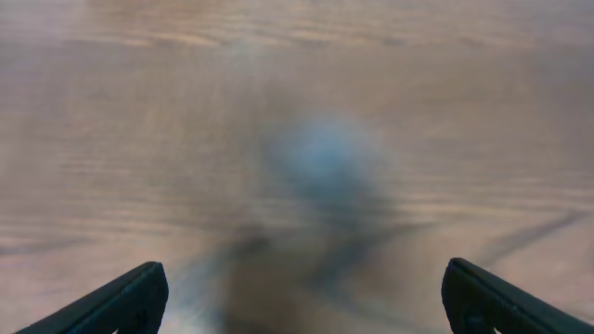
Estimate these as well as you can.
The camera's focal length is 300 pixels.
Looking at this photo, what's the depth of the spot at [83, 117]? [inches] ~9.4 in
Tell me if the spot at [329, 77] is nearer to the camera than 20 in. Yep
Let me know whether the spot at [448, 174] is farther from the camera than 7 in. Yep
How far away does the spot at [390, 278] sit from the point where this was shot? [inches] ~7.9 in
